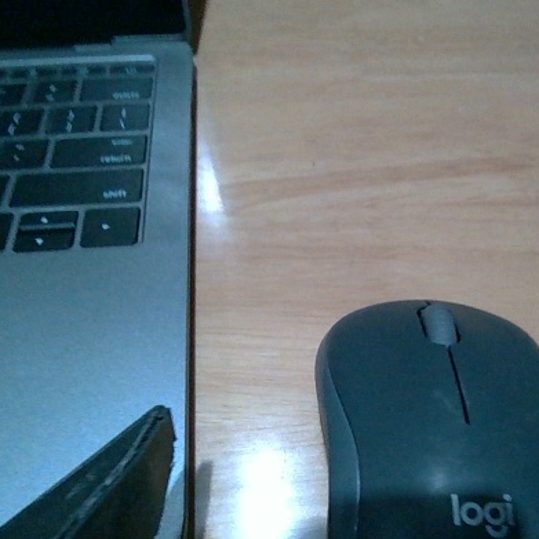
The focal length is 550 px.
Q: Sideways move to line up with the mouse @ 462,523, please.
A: 0.5 inches right
